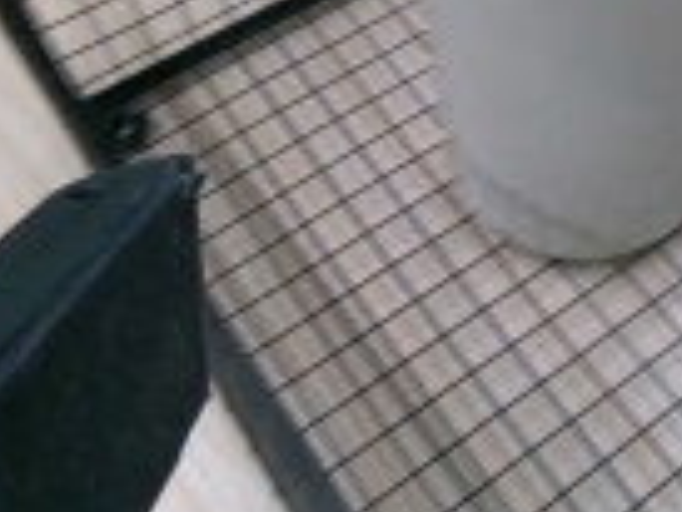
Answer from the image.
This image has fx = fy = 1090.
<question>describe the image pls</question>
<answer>A blurry close-up of a smooth grey rounded object on a black wire rack, with a dark gripper finger coming in from the left.</answer>
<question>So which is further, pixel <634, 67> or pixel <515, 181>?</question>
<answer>pixel <515, 181></answer>
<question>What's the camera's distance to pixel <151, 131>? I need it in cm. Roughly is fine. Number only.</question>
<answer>34</answer>
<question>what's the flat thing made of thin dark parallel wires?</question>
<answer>It's a wire rack or shelf with a black frame.</answer>
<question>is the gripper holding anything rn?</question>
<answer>Nothing that can be seen</answer>
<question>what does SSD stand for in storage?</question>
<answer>Solid-state drive</answer>
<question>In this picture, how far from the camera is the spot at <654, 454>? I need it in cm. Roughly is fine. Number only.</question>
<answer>27</answer>
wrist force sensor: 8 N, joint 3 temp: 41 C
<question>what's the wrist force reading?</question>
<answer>8 N</answer>
